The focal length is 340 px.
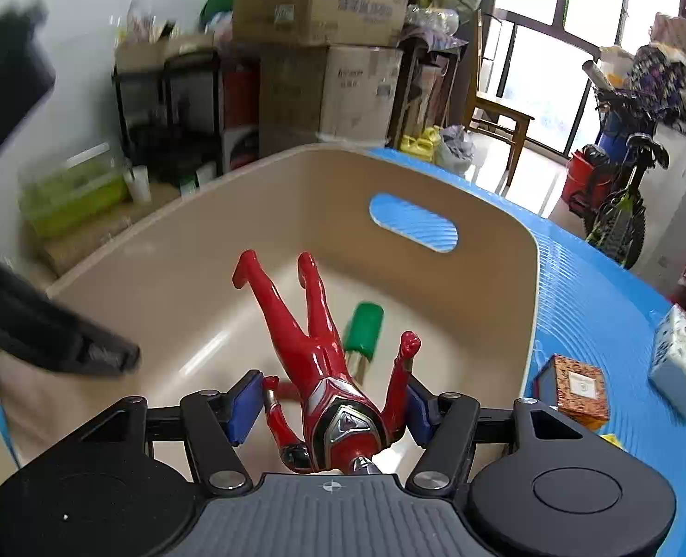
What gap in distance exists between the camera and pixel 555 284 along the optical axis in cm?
38.0

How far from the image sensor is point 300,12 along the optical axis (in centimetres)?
61.1

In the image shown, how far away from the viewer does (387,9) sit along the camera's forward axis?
786mm

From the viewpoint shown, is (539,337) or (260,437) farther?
(539,337)

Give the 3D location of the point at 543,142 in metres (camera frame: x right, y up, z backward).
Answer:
(1.768, 1.223, -2.516)

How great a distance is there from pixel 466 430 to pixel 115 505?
0.250 feet

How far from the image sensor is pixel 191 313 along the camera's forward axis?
23.0cm

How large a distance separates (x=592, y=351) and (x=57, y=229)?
1078 millimetres

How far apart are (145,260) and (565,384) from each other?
30.9 cm

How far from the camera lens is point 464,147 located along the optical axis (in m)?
1.615

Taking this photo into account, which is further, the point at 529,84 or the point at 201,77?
the point at 529,84

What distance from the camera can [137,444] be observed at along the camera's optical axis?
2.36 inches

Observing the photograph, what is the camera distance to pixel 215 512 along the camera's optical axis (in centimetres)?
4.5

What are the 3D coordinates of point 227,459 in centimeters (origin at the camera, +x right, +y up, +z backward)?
(-2.4, -3.7, -6.1)

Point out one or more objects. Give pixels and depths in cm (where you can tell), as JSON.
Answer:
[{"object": "white pack", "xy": [678, 350]}, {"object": "bin", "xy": [495, 300], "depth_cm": 24.6}, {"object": "small orange patterned box", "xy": [579, 387], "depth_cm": 22.3}]

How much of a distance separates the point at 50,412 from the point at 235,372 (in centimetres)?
14.0

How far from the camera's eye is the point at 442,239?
16.30 inches

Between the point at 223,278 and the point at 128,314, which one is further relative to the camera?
the point at 223,278
